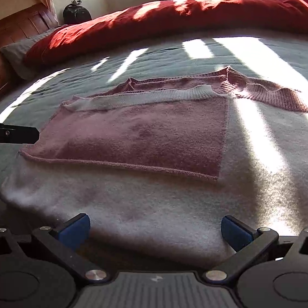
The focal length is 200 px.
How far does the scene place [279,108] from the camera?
213 millimetres

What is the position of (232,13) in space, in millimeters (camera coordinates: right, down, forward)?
(276, -515, 569)

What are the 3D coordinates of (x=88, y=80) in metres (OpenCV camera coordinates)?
(-0.189, -0.214, 0.544)

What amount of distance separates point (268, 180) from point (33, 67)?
1387 mm

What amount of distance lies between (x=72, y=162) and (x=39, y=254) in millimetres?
181

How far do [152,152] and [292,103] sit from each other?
18.9 centimetres

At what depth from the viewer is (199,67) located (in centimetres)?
38.6

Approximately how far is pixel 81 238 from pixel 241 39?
24.80 inches

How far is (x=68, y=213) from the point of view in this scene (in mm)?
194

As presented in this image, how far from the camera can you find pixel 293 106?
0.209 meters

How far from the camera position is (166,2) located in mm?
844

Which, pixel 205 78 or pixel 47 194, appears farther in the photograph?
pixel 205 78

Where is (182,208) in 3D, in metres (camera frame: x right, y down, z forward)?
(0.024, 0.046, 0.165)

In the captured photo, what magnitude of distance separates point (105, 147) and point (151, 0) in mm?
2593

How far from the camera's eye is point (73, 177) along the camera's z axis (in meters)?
0.228

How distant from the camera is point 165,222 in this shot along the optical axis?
6.33 inches

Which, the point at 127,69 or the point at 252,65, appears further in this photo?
the point at 127,69

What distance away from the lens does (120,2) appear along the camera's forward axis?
2114mm

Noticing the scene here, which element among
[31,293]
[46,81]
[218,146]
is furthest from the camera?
[46,81]

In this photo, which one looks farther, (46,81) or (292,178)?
(46,81)

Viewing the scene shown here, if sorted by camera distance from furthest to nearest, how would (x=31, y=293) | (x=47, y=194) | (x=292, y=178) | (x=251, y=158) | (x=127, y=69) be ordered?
(x=127, y=69)
(x=47, y=194)
(x=251, y=158)
(x=292, y=178)
(x=31, y=293)

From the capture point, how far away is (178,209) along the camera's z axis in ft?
0.544
